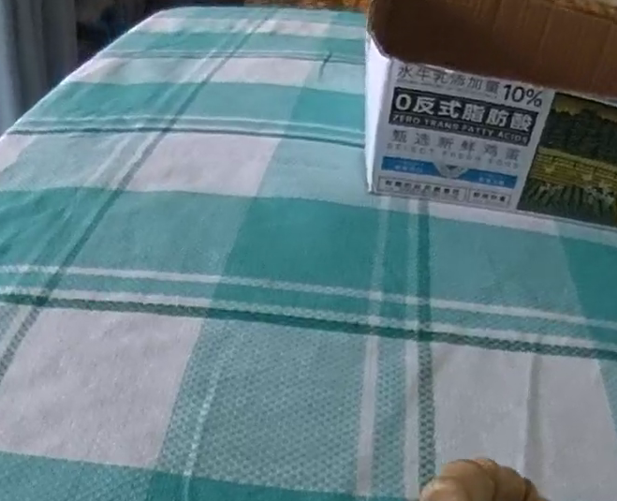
further back: the spot at pixel column 157, row 76 or the spot at pixel column 143, row 375 - the spot at pixel column 157, row 76
the spot at pixel column 273, row 17 depth (from camera) - 26.6 inches
Distance (the spot at pixel column 143, row 375, the spot at pixel column 335, row 314) - 3.3 inches
the spot at pixel column 276, row 126 depth (from camera) - 15.5 inches
